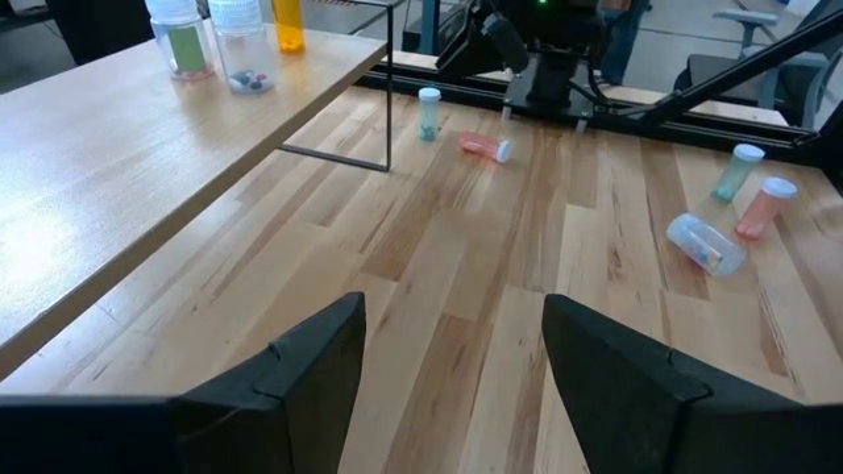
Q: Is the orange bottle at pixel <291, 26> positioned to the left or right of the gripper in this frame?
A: left
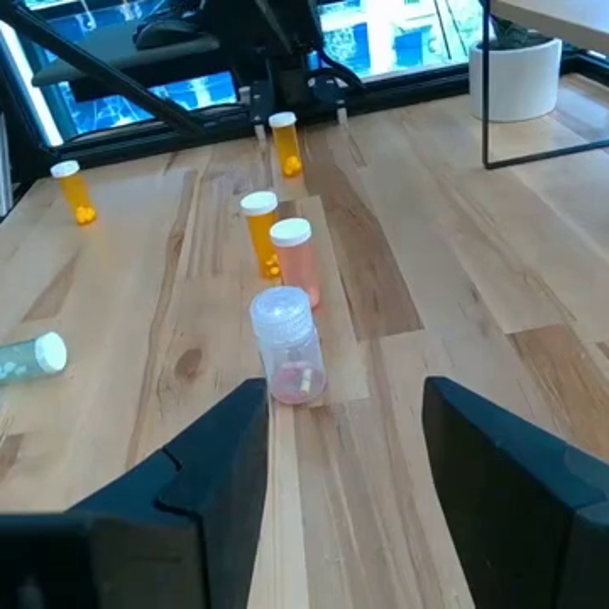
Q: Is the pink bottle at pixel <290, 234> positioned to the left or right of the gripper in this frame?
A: left
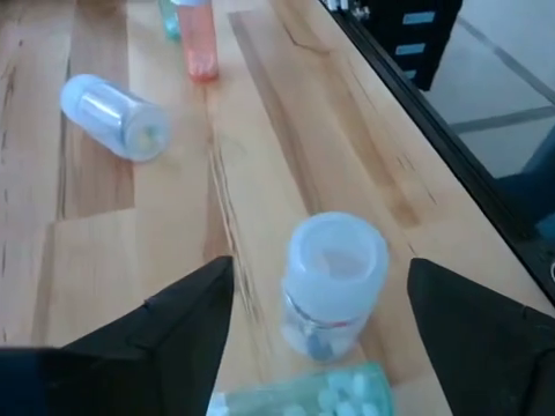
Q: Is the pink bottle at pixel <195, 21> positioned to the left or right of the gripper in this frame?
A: left
